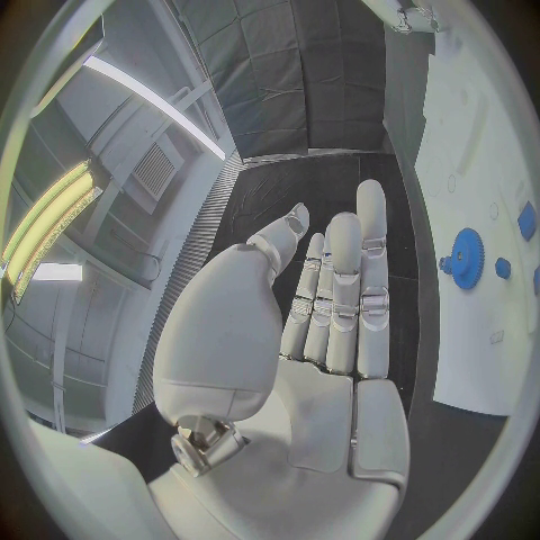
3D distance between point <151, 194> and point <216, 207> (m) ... 0.90
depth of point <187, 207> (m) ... 1.49
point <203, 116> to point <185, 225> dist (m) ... 1.48
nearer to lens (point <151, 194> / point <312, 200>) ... point <312, 200>
